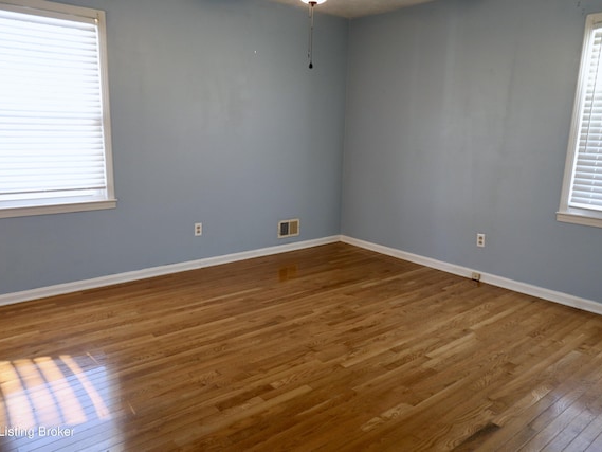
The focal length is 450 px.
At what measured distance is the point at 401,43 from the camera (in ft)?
15.6

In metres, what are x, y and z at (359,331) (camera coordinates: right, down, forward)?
(0.41, 0.74, 3.18)

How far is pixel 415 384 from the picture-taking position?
8.32 feet

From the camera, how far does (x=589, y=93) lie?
3.52 m

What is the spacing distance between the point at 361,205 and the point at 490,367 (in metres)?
2.94

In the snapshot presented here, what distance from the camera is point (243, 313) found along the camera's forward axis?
11.2 feet

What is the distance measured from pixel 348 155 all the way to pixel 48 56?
10.8 ft

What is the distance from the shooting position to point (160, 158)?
13.4 ft

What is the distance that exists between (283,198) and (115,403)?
10.3 ft

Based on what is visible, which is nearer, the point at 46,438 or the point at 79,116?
the point at 46,438

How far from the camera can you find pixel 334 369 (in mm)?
2662

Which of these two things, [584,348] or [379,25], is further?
[379,25]

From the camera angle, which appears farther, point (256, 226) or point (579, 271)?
point (256, 226)

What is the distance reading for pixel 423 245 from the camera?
4.81 meters

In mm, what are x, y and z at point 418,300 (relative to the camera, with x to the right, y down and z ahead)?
(989, 624, 3822)

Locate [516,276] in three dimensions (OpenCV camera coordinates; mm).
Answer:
(1939, 456, 4089)

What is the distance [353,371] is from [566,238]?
228cm

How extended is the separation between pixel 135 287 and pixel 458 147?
10.8 ft

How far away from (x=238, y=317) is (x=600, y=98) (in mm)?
3203

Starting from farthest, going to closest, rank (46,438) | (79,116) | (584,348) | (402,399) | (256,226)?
(256,226)
(79,116)
(584,348)
(402,399)
(46,438)

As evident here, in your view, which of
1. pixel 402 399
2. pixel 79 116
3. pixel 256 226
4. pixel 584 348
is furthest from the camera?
pixel 256 226

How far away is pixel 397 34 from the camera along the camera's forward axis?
15.7 feet

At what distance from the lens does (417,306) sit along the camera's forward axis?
3.68m
